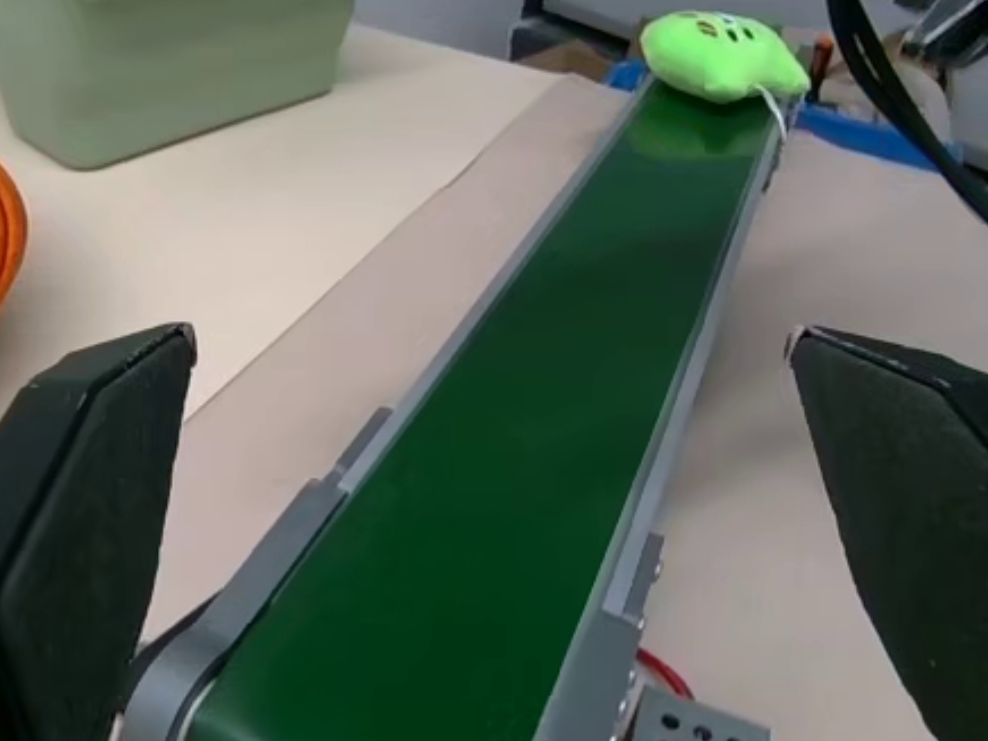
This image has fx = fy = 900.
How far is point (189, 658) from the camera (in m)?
0.228
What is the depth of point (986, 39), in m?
0.155
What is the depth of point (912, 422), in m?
0.079
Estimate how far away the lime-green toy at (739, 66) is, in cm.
63.1
